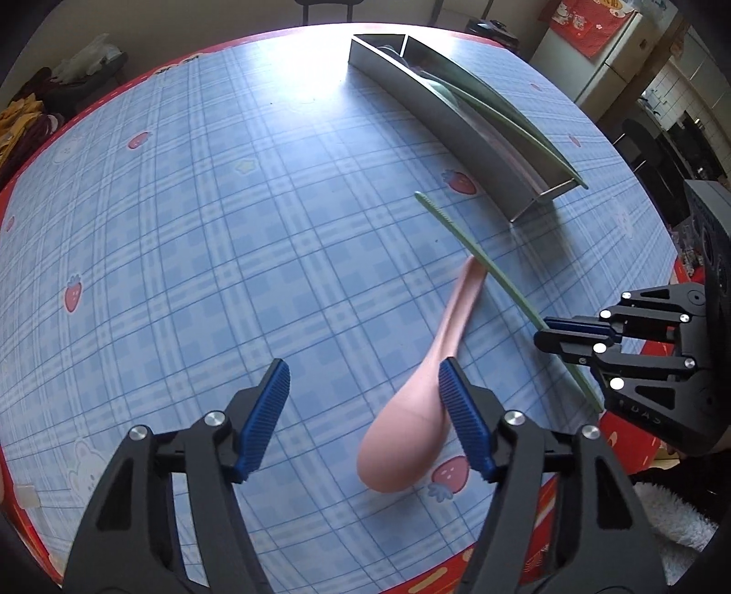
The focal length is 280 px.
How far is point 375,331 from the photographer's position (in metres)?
0.158

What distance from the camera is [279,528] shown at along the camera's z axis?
0.111m

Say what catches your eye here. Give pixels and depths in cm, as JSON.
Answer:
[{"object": "blue plaid cloth", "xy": [192, 237], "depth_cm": 15.9}]

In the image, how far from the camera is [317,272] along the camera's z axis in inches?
6.46

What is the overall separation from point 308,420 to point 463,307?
0.111 metres

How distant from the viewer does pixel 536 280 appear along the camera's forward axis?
189 millimetres

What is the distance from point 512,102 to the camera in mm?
293

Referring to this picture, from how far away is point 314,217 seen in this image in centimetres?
17.6

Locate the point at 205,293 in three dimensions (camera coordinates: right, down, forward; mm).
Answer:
(-95, -1, 149)

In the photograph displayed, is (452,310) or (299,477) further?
(452,310)

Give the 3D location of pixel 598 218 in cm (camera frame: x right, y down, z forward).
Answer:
(27.5, -9.0, 23.8)

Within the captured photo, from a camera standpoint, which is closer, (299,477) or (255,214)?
(299,477)

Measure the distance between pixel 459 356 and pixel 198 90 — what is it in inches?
14.53

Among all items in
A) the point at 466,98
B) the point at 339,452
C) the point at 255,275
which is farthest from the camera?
the point at 466,98

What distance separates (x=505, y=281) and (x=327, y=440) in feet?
0.468

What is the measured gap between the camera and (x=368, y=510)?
122 millimetres

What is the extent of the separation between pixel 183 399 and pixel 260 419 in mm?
88

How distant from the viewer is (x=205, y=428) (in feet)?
0.203
